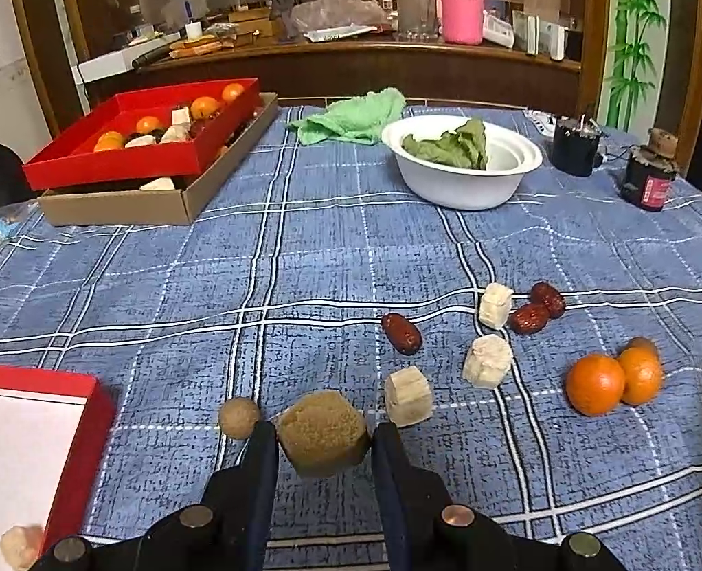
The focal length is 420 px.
Input: Estimate the distance from the camera to point (501, 341).
A. 23.3 cm B. 4.9 cm C. 10.7 cm D. 50.8 cm
Output: A
Input: What's the range from the camera to point (248, 432)?
A. 42.2 cm B. 19.8 cm C. 90.0 cm D. 9.3 cm
Output: B
Input: Please report the distance between the lens and point (242, 317).
A. 12.8 cm B. 27.3 cm
Output: B
Input: I'd like the distance from the camera to point (628, 438).
A. 2.0 cm B. 19.3 cm C. 9.0 cm D. 4.2 cm
Output: B
Input: From the camera, how far is point (32, 286)?
A. 15.8 cm B. 32.0 cm
Output: B
Input: Checking: how far is point (248, 432) from point (242, 317)?
A. 13.8 cm B. 9.3 cm C. 4.3 cm D. 6.3 cm
Output: B
Input: For the log: distance between point (628, 438) and point (32, 286)?
A. 48.7 cm B. 219.8 cm C. 22.9 cm D. 103.5 cm
Output: A
